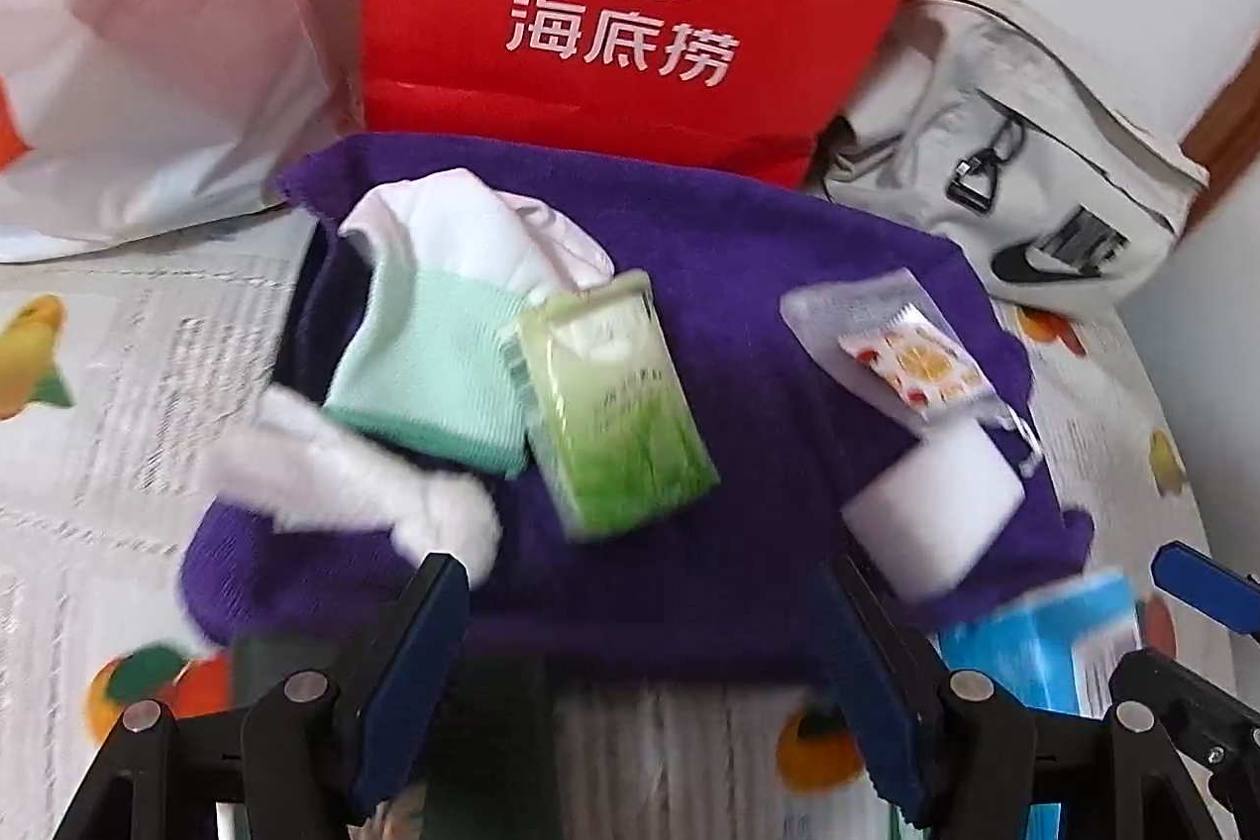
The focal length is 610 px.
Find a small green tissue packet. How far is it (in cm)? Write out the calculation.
Position in the image: (617, 446)
Endpoints: (565, 293), (645, 521)
Size in the image = sqrt((645 - 565)^2 + (521 - 293)^2) = 242 px
True size: about 7.8 cm
Depth = focal length * true size / size in the image = 610 * 7.8 / 242 = 19.7 cm
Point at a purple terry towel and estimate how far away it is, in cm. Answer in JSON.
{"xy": [699, 593], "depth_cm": 20.6}
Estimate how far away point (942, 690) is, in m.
0.072
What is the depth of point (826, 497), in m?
0.239
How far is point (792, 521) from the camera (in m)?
0.231
